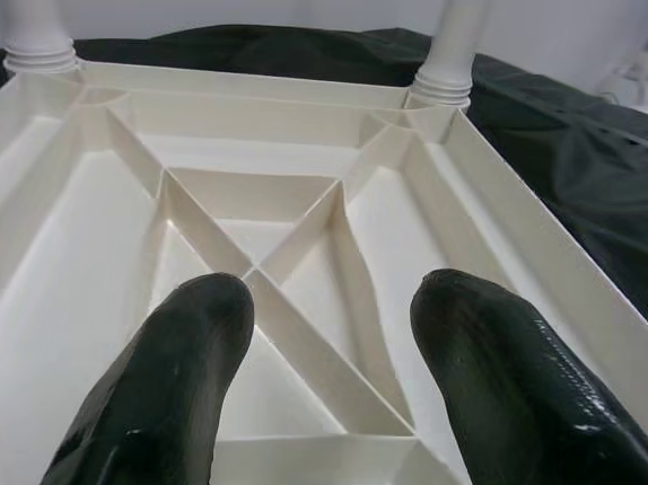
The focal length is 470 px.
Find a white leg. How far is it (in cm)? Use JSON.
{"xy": [40, 45], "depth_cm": 29.4}
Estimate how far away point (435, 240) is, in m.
0.250
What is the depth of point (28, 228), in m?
0.201
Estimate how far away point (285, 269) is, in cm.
20.4
